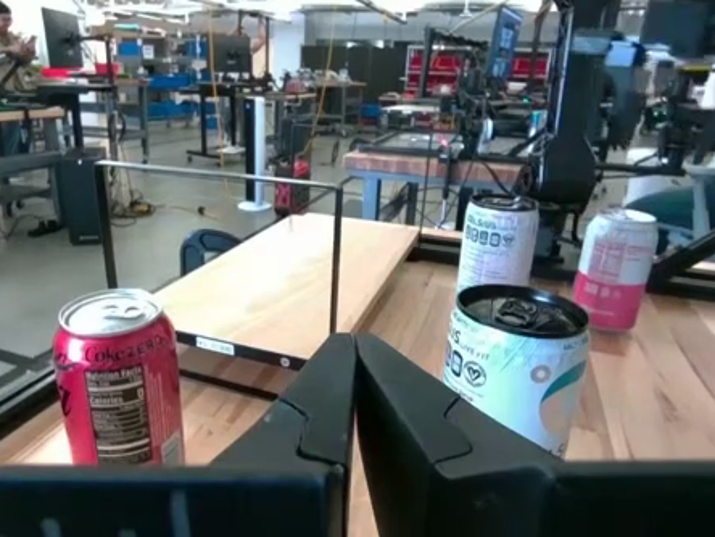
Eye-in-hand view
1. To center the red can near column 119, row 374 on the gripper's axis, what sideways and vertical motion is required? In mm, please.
106 mm left, 87 mm down
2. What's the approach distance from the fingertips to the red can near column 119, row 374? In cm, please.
13.4 cm
